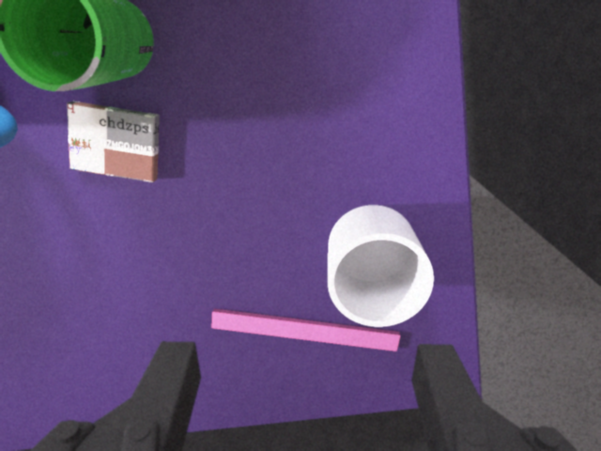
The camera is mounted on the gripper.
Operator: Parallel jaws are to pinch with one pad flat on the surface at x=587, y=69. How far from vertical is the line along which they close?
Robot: About 90°.
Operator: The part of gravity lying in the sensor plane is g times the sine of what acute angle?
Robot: About 21°.
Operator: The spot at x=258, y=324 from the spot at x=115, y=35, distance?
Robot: About 19.1 centimetres.
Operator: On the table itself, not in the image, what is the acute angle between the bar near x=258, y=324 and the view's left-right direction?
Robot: About 6°.
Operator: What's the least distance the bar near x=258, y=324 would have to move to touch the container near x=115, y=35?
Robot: About 15.4 centimetres.
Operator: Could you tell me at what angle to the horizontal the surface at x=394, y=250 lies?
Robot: About 0°.
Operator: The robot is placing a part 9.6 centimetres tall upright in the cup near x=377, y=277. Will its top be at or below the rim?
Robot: No.
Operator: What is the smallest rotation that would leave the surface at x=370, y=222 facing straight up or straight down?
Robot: About 89°.
